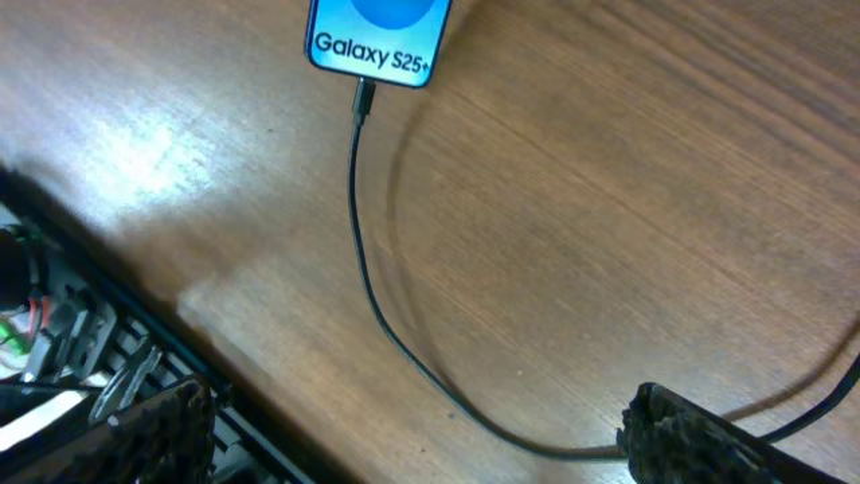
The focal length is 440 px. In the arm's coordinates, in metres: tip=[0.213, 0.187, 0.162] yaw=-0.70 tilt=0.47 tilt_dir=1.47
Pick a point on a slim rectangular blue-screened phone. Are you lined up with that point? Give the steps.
Slim rectangular blue-screened phone: at (374, 38)
Spot straight below the gripper: (506, 287)
Offset right in the picture ≈ -0.063 m
Offset up in the picture ≈ 0.132 m
Picture right, in the arm's axes = (cos(yaw), sin(yaw)) = (cos(-0.70), sin(-0.70)) = (0.765, -0.644)
Picture up, in the arm's axes = (-sin(yaw), cos(yaw)) = (0.644, 0.765)
Move = offset right × picture right + offset up × picture up = -0.063 × (0.765, -0.644) + 0.132 × (0.644, 0.765) = (0.037, 0.142) m
Goal = tip + move = (0.213, 0.187) + (0.037, 0.142) = (0.250, 0.329) m
Distance to move = √(0.037² + 0.142²) = 0.147 m
Lined up (within 0.02 m)? 0.147 ≥ 0.02, so no
